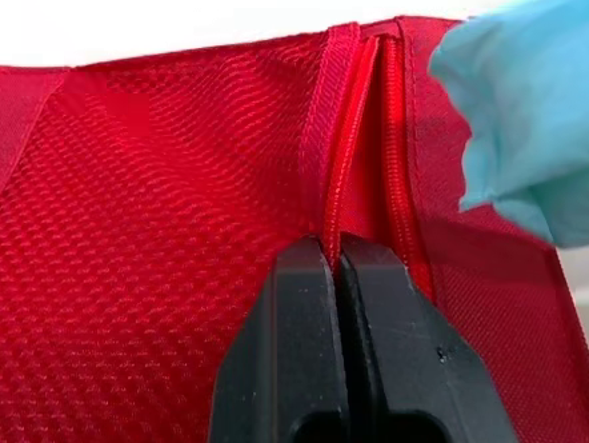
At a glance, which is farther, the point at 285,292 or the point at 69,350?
the point at 69,350

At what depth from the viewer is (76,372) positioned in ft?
0.34

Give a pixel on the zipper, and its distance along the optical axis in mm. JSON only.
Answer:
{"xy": [347, 148], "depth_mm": 110}

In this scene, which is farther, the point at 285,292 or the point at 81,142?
the point at 81,142

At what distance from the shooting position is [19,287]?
121 mm

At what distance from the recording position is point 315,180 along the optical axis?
0.360 ft

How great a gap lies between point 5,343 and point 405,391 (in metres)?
0.09

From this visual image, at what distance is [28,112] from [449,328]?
154mm

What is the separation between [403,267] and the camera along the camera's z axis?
7.6 centimetres

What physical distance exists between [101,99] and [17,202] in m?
0.04

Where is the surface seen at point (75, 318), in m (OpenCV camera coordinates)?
(-0.047, 0.021, 0.111)

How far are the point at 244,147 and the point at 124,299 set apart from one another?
4.6cm

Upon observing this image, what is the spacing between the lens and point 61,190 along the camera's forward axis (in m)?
0.14

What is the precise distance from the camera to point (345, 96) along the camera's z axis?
11.9 cm

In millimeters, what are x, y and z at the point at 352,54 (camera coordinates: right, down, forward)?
(14, -41, 127)

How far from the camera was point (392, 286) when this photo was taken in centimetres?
7.2

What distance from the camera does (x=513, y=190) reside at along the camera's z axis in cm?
9.1
